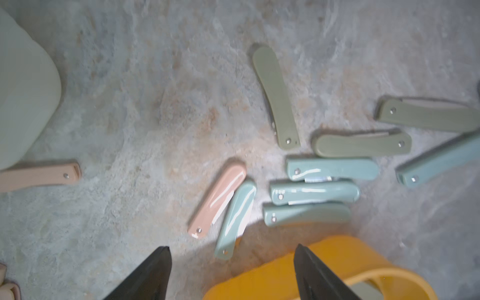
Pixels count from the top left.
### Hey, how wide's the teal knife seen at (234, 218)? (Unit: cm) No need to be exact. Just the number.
3

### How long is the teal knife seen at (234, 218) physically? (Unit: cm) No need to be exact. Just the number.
10

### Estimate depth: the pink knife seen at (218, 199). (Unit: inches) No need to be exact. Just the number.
7

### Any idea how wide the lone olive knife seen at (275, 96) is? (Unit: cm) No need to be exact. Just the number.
2

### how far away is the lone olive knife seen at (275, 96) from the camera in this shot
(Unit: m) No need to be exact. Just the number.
0.17

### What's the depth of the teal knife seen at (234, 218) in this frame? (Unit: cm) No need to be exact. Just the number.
19

